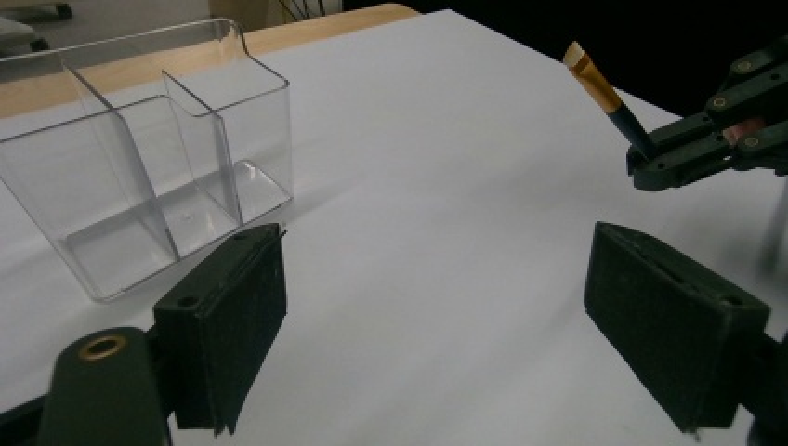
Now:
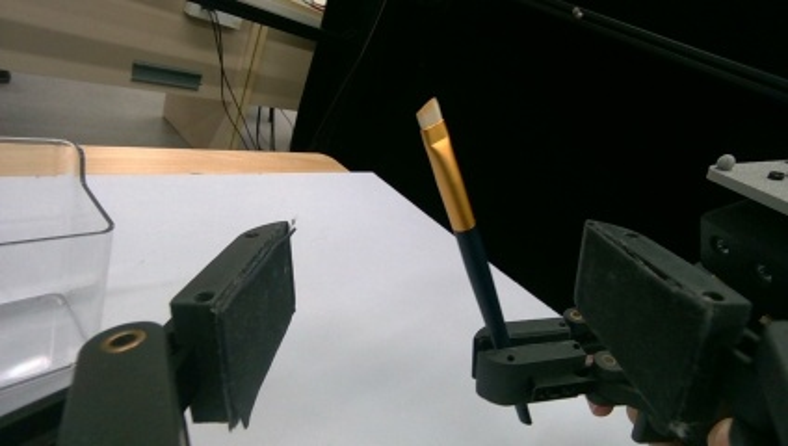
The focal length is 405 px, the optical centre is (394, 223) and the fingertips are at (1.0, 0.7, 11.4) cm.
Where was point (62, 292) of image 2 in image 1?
[248, 158]
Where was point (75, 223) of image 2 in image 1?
[248, 92]
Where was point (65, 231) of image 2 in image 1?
[240, 97]
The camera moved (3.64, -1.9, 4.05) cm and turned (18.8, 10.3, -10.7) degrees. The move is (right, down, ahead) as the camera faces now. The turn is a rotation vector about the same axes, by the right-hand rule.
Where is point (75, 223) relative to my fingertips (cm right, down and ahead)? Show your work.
Same point in image 1: (248, 92)
Lens distortion: small
With the camera's turn undone = (248, 92) rotated by (-18.8, -10.3, 10.7) degrees = (187, 192)
Disparity in x = 187 - 75 = 112 px
Pixels from centre = 187 - 394 = -207 px
Depth = (focal length * move right - pixels from centre * move ahead) / disparity = (405 * 3.64 - (-207) * 4.05) / 112 = (1474.2 - (-838.35)) / 112 = 2312.55 / 112 = 20.6 cm
Right of the camera: about -16.4 cm
Down from the camera: about 0.0 cm
Offset = (right, down, depth) - fingertips = (-16.4, 0.0, 20.6) - (1.0, 0.7, 11.4) = (-17.4, -0.7, 9.2) cm
If I closed now, would that point be between the fingertips? no
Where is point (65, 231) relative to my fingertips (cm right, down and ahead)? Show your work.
Same point in image 1: (240, 97)
Lens distortion: small
With the camera's turn undone = (240, 97) rotated by (-18.8, -10.3, 10.7) degrees = (177, 195)
Disparity in x = 177 - 65 = 112 px
Pixels from centre = 177 - 394 = -217 px
Depth = (focal length * move right - pixels from centre * move ahead) / disparity = (405 * 3.64 - (-217) * 4.05) / 112 = (1474.2 - (-878.85)) / 112 = 2353.05 / 112 = 21.0 cm
Right of the camera: about -17.3 cm
Down from the camera: about 0.4 cm
Offset = (right, down, depth) - fingertips = (-17.3, 0.4, 21.0) - (1.0, 0.7, 11.4) = (-18.3, -0.3, 9.6) cm
If I closed now, would that point be between the fingertips? no
